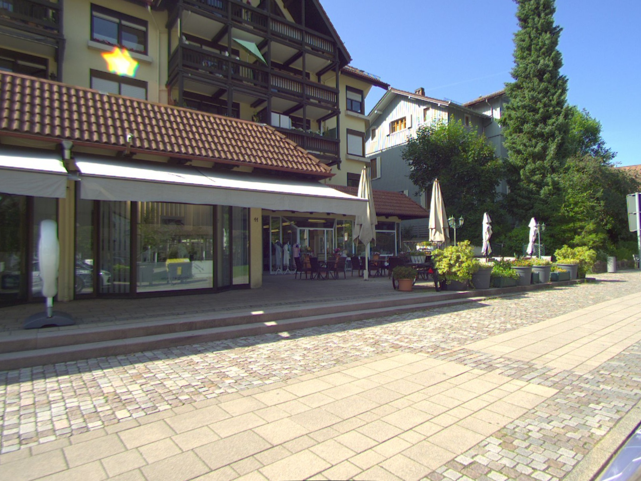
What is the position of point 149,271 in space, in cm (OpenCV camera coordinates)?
(-392, 69, 921)

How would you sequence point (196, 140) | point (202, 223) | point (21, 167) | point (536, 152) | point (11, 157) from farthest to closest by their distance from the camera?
point (536, 152), point (202, 223), point (196, 140), point (11, 157), point (21, 167)

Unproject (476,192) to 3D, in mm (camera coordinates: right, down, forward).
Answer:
(9895, -2908, 24912)

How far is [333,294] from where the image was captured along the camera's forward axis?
1014 centimetres

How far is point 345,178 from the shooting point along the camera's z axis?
24713mm

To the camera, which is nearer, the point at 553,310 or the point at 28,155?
the point at 28,155

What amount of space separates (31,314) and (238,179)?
14.9ft

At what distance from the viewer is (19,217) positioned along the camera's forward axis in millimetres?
8822

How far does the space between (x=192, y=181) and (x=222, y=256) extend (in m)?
4.10

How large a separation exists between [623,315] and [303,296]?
686 centimetres

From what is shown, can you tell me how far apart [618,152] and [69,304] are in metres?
40.2

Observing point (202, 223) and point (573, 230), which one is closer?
point (202, 223)

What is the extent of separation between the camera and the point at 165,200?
676 cm

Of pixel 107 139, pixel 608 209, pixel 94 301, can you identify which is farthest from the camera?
pixel 608 209

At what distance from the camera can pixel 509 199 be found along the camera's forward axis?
24043 mm

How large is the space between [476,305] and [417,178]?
17240mm

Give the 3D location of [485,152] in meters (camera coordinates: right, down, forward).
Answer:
(10.03, -5.12, 23.89)

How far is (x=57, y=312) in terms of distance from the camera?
721 cm

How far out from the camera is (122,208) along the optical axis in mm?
9529

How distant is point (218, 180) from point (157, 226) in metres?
2.81

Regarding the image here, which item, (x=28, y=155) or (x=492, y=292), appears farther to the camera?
(x=492, y=292)

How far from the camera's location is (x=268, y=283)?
13371mm

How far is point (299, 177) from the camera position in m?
11.1
